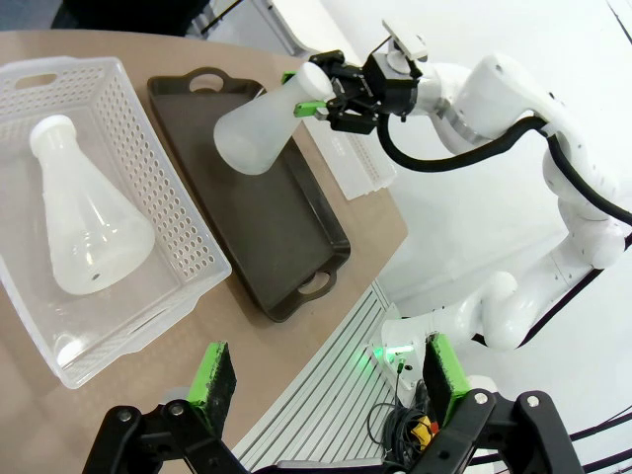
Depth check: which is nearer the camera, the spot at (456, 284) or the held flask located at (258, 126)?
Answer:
the held flask located at (258, 126)
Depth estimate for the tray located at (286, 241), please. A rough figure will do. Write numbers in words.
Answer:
twenty-three inches
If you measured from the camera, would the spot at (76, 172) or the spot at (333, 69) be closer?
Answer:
the spot at (76, 172)
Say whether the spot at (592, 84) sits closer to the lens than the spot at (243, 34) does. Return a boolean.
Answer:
true
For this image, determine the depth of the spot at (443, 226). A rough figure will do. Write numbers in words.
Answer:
sixty-six inches
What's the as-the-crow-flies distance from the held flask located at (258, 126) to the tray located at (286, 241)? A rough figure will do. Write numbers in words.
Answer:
eight inches
